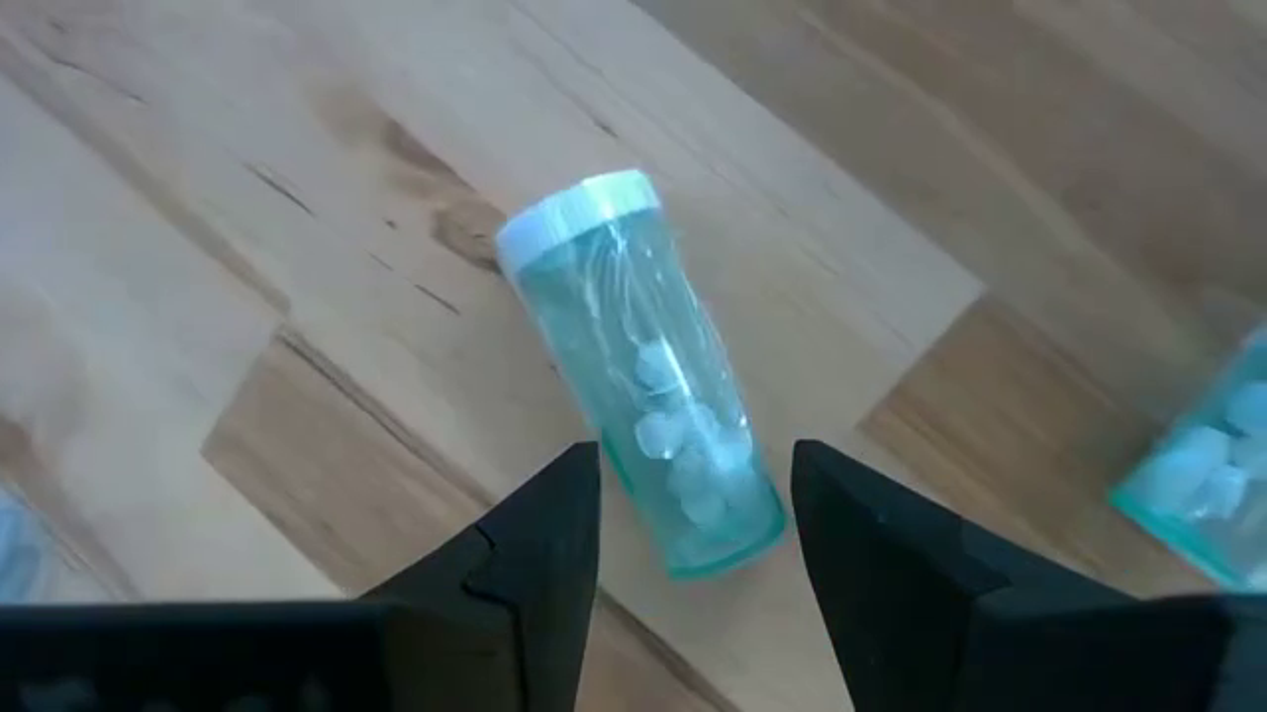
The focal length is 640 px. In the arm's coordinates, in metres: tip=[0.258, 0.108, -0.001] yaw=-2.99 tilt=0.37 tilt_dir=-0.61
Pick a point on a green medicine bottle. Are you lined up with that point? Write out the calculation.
Green medicine bottle: pixel (644, 453)
Going straight down, the gripper lands at: (709, 464)
Gap right in the image ≈ -0.011 m
Gap up in the image ≈ 0.002 m
Image right, in the arm's axes = (cos(yaw), sin(yaw)) = (cos(-2.99), sin(-2.99)) = (-0.989, -0.151)
Image up, in the arm's axes = (-sin(yaw), cos(yaw)) = (0.151, -0.989)
Move = gap right × image right + gap up × image up = -0.011 × (-0.989, -0.151) + 0.002 × (0.151, -0.989) = (0.011, 0.000) m
Goal = tip + move = (0.258, 0.108) + (0.011, 0.000) = (0.269, 0.108) m
Length of the move = √(0.011² + 0.000²) = 0.011 m
Lined up (within 0.02 m)? 0.011 < 0.02, so yes
